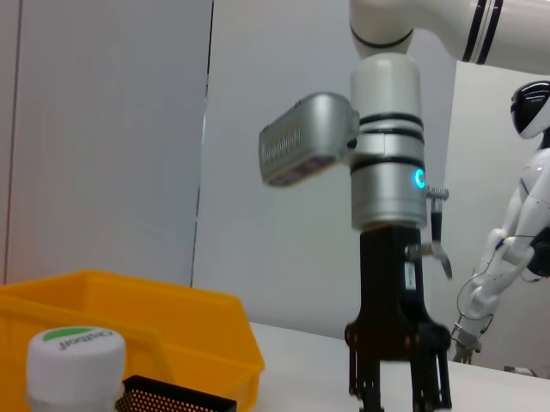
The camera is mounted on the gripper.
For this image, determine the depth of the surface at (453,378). 680 mm
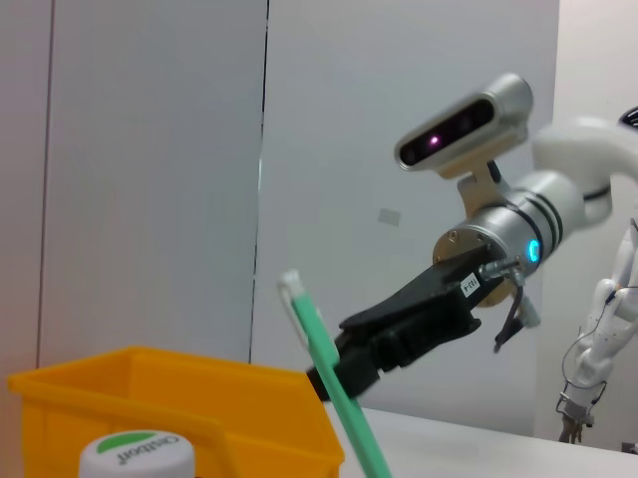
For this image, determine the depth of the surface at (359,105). 854 mm
